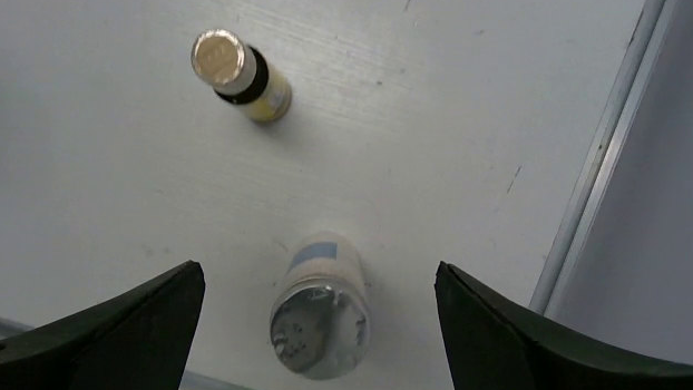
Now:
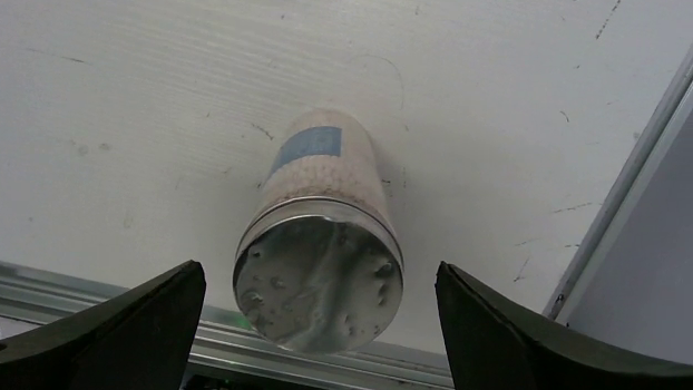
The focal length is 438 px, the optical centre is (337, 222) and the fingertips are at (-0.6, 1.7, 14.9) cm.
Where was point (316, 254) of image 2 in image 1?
[321, 310]
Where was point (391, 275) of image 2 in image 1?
[365, 325]
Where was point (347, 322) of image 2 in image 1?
[337, 355]
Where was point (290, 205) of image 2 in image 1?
[305, 282]
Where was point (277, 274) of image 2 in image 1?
[297, 322]
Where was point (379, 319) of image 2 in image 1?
[357, 354]
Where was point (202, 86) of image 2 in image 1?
[242, 212]
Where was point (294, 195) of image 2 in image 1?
[307, 277]
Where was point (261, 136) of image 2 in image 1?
[279, 248]
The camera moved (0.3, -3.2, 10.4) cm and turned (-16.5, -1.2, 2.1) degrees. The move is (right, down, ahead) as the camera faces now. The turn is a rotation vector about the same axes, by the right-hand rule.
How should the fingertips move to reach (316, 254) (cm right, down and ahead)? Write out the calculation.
In image 1: (321, 310)
Lens distortion: small
Without the rotation = (321, 310) rotated by (16.5, 1.2, -2.1) degrees = (331, 183)
Disparity in y = 183 − 254 = -71 px
Pixels from centre = 183 − 222 = -39 px
Depth = (focal length × move down − pixels from centre × move ahead) ÷ disparity = (438 × (-3.2) − (-39) × 10.4) ÷ (-71) = (-1401.6 − (-405.6)) ÷ (-71) = -996 ÷ (-71) = 14.0 cm
Right of the camera = (x − centre x) × depth ÷ focal length = (316 − 337) × 14.0 ÷ 438 = -0.7 cm
Down from the camera = (y − centre y) × depth ÷ focal length = (254 − 222) × 14.0 ÷ 438 = 1.0 cm
Offset = (right, down, depth) − fingertips = (-0.7, 1.0, 14.0) − (-0.6, 1.7, 14.9) = (-0.1, -0.7, -0.9) cm
Between the fingers? maybe
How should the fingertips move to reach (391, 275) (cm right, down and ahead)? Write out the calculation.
In image 1: (365, 325)
Lens distortion: small
Without the rotation = (365, 325) rotated by (16.5, 1.2, -2.1) degrees = (375, 196)
Disparity in y = 196 − 275 = -79 px
Pixels from centre = 196 − 222 = -26 px
Depth = (focal length × move down − pixels from centre × move ahead) ÷ disparity = (438 × (-3.2) − (-26) × 10.4) ÷ (-79) = (-1401.6 − (-270.4)) ÷ (-79) = -1131.2 ÷ (-79) = 14.3 cm
Right of the camera = (x − centre x) × depth ÷ focal length = (391 − 337) × 14.3 ÷ 438 = 1.8 cm
Down from the camera = (y − centre y) × depth ÷ focal length = (275 − 222) × 14.3 ÷ 438 = 1.7 cm
Offset = (right, down, depth) − fingertips = (1.8, 1.7, 14.3) − (-0.6, 1.7, 14.9) = (2.4, 0.0, -0.6) cm
Between the fingers? maybe
